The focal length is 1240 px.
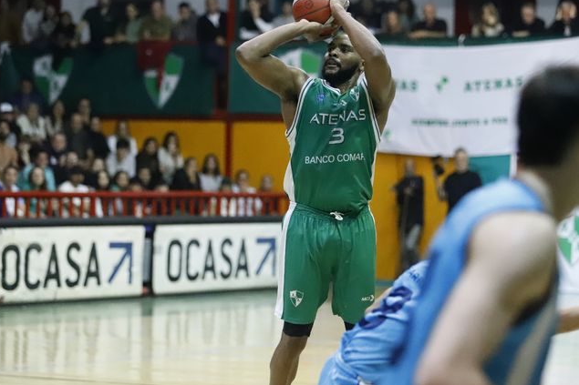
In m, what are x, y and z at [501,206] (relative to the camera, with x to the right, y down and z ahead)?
(0.42, 0.03, 2.42)

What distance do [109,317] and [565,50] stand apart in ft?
26.3

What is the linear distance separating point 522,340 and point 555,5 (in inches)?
743

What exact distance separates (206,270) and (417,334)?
1333cm

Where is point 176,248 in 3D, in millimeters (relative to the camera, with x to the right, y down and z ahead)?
(-1409, 693, 15429)

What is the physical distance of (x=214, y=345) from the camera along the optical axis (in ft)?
37.0

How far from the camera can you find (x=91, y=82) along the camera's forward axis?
71.7 ft

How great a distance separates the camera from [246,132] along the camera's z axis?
20.6 m

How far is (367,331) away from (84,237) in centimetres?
1087

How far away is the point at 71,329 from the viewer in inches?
479

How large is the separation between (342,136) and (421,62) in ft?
39.5

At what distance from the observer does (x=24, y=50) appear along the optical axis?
22.3m

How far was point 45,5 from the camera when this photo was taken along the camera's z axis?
894 inches

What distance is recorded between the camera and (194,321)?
517 inches

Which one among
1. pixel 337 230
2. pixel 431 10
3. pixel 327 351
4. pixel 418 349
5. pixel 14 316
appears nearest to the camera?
pixel 418 349

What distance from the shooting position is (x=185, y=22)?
21392 mm

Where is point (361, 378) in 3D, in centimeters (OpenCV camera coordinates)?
(23, 59, 395)

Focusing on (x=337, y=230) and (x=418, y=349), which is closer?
(x=418, y=349)

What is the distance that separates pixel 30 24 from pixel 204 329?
38.1ft

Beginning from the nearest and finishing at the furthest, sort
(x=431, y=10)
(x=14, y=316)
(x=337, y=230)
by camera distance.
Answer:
1. (x=337, y=230)
2. (x=14, y=316)
3. (x=431, y=10)

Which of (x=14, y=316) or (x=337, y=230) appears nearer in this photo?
(x=337, y=230)

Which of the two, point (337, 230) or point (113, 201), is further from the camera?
point (113, 201)

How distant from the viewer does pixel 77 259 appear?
47.2 ft
